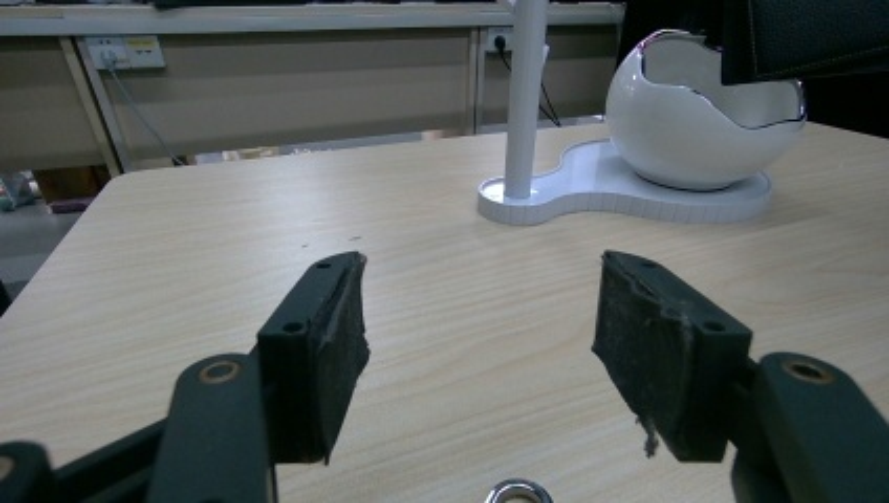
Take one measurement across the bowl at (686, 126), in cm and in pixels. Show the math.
Actual size: about 12.5 cm
Edges: (614, 81), (778, 155)
Apparent size = sqrt((778 - 614)^2 + (155 - 81)^2) = 180 px
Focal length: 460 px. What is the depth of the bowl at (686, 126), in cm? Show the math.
Distance from the camera = focal length * actual size / apparent size = 460 * 12.5 / 180 = 31.9 cm
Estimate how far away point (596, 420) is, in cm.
18.0
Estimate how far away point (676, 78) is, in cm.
35.5
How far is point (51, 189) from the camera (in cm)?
182.1
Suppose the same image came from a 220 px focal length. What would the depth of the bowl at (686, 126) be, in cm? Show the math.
Distance from the camera = focal length * actual size / apparent size = 220 * 12.5 / 180 = 15.3 cm
